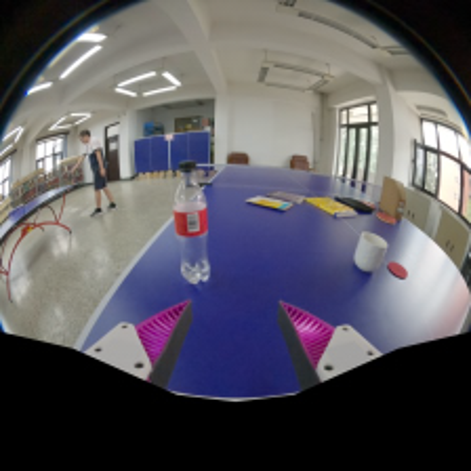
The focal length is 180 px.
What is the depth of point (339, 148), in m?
4.998
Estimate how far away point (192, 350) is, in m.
0.234
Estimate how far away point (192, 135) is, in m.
5.515
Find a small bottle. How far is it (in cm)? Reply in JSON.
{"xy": [190, 211], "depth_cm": 30.0}
